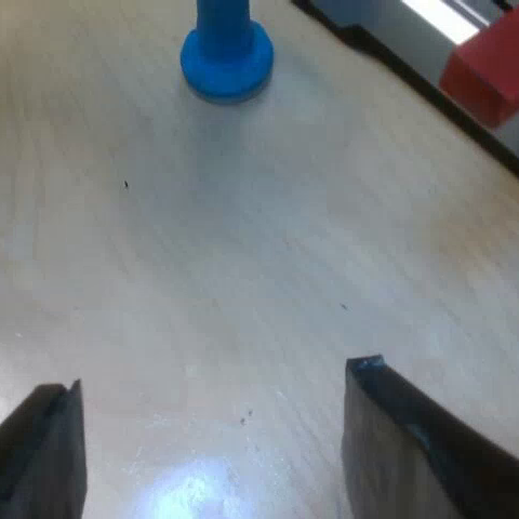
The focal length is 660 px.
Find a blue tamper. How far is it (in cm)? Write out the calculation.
Pixel: (226, 50)
Endpoints: (181, 51), (273, 51)
Size in the image = 273 − 181 = 92 px
Physical size ≈ 5.0 cm
Distance = focal length × physical size / size in the image = 660 × 5.0 / 92 = 35.9 cm
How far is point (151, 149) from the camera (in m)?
0.359
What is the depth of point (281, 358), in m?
0.312
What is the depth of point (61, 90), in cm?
37.8
